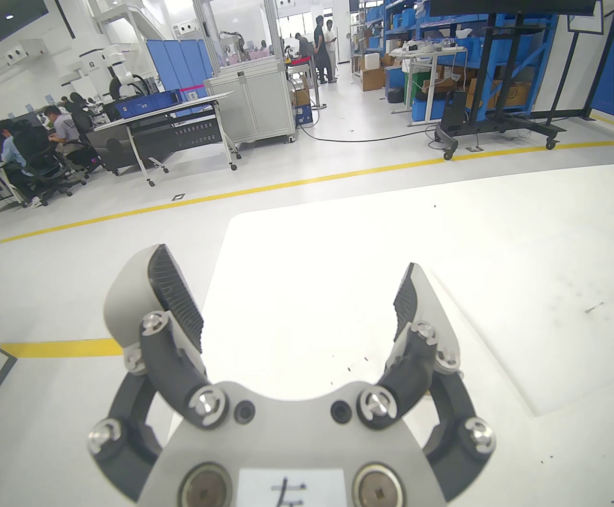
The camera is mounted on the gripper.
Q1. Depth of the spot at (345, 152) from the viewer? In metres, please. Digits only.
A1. 2.442

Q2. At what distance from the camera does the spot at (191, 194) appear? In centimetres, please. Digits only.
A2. 238.6

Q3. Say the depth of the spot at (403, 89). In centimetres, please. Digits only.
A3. 333.0

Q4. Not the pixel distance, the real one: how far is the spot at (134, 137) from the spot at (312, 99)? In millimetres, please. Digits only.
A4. 3196

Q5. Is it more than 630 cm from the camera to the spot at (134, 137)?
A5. No.

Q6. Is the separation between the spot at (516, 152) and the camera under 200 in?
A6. Yes.

